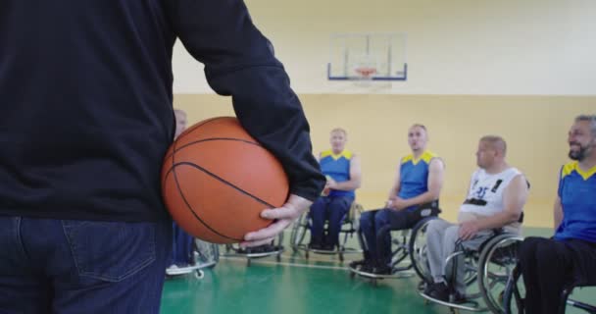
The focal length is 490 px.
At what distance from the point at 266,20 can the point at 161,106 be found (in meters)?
8.15

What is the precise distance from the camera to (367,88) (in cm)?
847

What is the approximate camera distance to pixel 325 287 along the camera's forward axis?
3.79m

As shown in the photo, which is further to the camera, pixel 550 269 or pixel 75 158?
pixel 550 269

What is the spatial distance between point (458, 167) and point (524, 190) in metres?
5.21

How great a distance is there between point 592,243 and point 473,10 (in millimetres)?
6333

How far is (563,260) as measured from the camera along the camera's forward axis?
244cm

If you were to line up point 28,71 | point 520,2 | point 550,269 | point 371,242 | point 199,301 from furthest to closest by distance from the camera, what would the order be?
1. point 520,2
2. point 371,242
3. point 199,301
4. point 550,269
5. point 28,71

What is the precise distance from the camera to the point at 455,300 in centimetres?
319

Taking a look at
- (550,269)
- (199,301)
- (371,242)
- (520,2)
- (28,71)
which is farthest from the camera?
(520,2)

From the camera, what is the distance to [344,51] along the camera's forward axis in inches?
335

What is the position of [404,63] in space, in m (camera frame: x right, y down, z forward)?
(1.79, -1.58, 8.27)

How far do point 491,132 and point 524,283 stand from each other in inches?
236

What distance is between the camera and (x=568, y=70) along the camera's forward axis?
7770 millimetres

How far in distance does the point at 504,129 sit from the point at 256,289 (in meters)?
5.93

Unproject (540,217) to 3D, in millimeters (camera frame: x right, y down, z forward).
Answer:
(3506, 871, 7090)

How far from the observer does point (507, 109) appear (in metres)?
8.01

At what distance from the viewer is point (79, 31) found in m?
0.79

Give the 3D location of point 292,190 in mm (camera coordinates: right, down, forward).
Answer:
(-11, 68, 988)

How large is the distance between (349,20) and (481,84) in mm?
2460

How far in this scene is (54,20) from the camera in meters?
0.78

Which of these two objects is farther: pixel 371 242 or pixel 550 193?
pixel 550 193

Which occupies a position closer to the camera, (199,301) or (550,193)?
(199,301)
